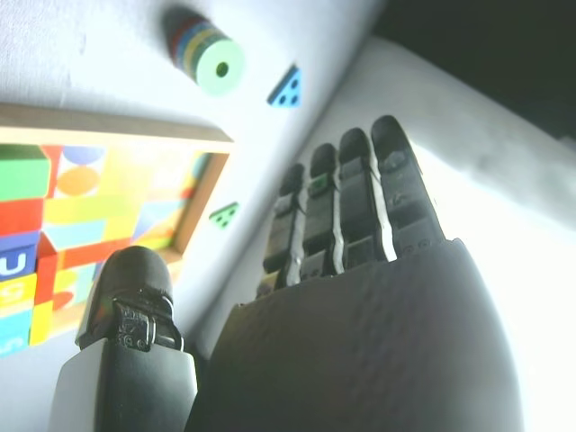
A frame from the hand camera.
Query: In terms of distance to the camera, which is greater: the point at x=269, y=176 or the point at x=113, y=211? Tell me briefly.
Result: Probably the point at x=269, y=176.
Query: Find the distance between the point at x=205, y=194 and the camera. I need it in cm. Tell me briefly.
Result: That's 35.8 centimetres.
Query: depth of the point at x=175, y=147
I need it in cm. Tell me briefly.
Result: The camera is 25.8 centimetres from the point at x=175, y=147.
